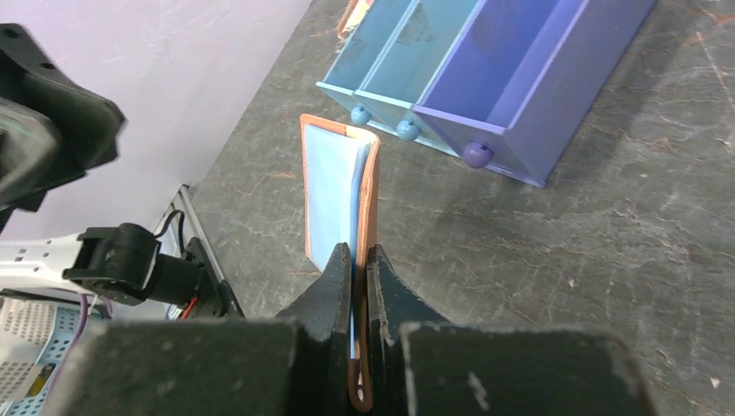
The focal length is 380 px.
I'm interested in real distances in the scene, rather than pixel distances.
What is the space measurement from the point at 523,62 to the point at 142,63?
63.3cm

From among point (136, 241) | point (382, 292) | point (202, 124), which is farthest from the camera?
point (202, 124)

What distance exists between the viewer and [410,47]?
322mm

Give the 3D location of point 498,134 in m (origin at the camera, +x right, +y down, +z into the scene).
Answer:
(0.073, -0.041, 0.205)

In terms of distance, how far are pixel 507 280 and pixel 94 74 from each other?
0.710m

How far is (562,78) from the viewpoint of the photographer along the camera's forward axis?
8.50 inches

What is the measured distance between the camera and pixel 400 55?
1.050 ft

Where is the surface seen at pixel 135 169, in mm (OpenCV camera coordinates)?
(-436, -76, 705)

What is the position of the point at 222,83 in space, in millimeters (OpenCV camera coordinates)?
(-278, -243, 723)

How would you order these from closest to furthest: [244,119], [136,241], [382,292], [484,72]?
[382,292] < [484,72] < [136,241] < [244,119]

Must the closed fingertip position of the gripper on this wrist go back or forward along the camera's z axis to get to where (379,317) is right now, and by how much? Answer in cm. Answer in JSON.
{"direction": "back", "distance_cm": 6.9}

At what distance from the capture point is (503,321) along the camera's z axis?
23.8 centimetres

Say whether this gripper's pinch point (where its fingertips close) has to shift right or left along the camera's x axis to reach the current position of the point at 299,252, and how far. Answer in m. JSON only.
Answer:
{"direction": "left", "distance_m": 0.071}

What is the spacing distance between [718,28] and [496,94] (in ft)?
0.425

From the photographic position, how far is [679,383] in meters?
0.174

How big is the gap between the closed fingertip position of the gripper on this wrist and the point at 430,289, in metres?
0.150

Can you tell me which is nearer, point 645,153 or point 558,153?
point 645,153

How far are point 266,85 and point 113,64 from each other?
0.250 meters

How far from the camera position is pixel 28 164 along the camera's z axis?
201mm

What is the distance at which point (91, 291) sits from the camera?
1.422 feet

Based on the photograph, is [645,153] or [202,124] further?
[202,124]

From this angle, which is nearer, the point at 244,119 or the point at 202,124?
the point at 244,119

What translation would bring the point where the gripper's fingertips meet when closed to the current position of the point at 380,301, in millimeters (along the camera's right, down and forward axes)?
(5, 5, -59)

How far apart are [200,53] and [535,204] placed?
66.2 centimetres

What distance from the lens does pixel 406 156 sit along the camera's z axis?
0.356 meters

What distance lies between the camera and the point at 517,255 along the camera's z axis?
0.815 feet

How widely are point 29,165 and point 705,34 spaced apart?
39.6 centimetres
